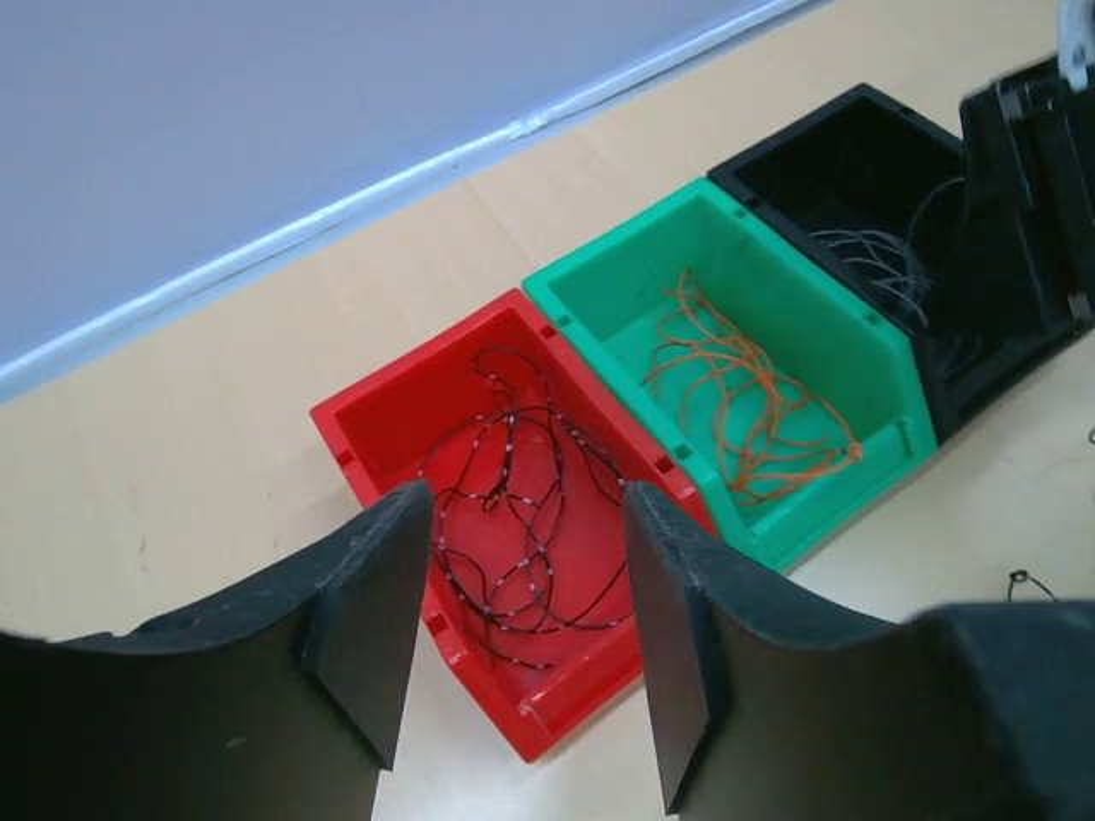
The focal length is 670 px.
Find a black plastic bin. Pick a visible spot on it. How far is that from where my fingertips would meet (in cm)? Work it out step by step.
Where the fingertips would meet: at (526, 493), depth ≈ 14.9 cm
Black plastic bin: at (861, 166), depth ≈ 40.5 cm
Forward = object depth - fingertip depth = 40.5 - 14.9 = 25.6 cm
Right of the fingertips ≈ 19.4 cm
Down from the fingertips ≈ -17.1 cm
Total distance = sqrt(forward^2 + right^2 + down^2) = sqrt(25.6^2 + 19.4^2 + (-17.1)^2) = 36.4 cm
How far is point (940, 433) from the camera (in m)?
0.32
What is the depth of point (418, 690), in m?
0.32
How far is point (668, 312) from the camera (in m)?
0.41
